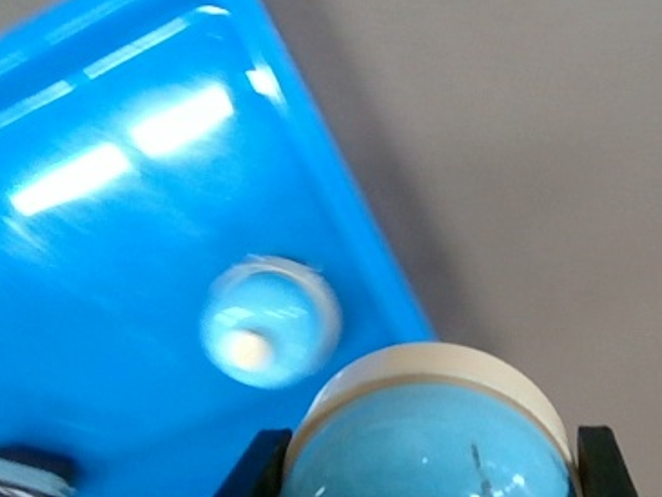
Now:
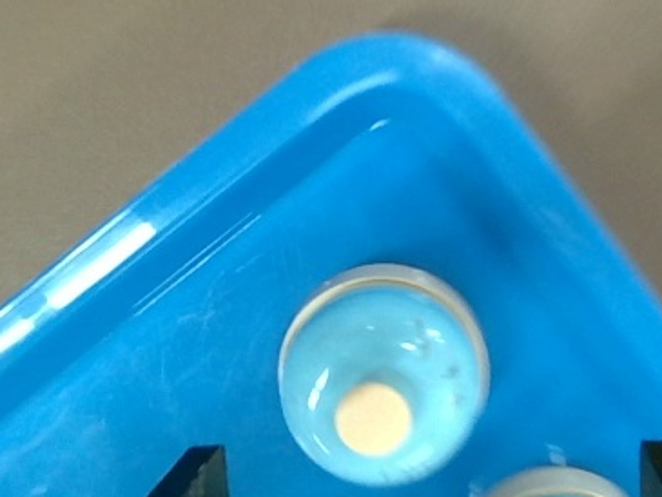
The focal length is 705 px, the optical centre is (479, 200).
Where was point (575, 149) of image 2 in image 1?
[329, 51]
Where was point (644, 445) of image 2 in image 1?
on the gripper
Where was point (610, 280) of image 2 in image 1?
[306, 134]
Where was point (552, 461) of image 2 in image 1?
[283, 256]
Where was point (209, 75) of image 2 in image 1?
out of view
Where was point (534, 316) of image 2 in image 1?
[284, 155]
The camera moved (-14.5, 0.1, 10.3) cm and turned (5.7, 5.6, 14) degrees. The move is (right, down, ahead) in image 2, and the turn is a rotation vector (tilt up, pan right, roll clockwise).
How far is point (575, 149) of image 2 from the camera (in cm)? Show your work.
Match in image 1: (329, 51)
Lens distortion: small
With the camera's turn undone = (329, 51) rotated by (-5.7, -5.6, -14) degrees = (234, 169)
Shift in x = 234 - 575 = -341 px
Pixels from centre = 234 - 479 = -245 px
Depth = (focal length * move right - pixels from centre * move ahead) / shift = (705 * (-14.5) - (-245) * 10.3) / (-341) = (-10222.5 - (-2523.5)) / (-341) = -7699 / (-341) = 22.6 cm
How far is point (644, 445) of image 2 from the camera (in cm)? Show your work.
Match in image 1: it moves with the camera, so can't triangulate
Depth ~ 14.2 cm
